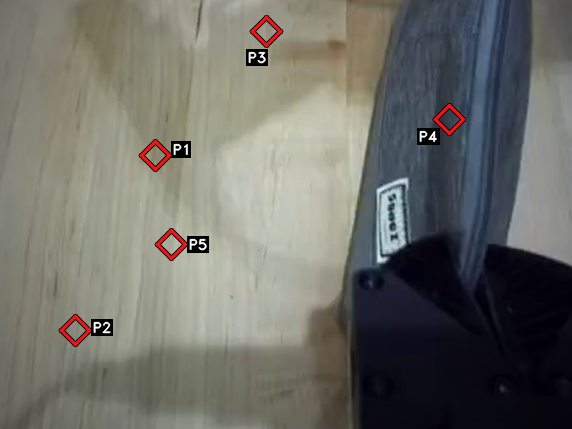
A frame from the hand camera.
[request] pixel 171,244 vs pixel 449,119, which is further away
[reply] pixel 171,244
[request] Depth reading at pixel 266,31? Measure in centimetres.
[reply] 31.7cm
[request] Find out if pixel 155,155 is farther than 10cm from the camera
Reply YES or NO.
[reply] YES
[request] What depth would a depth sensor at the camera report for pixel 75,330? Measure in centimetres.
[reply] 25.8cm
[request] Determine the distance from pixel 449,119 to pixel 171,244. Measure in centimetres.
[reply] 15.9cm
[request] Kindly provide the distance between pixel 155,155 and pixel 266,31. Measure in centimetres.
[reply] 10.4cm
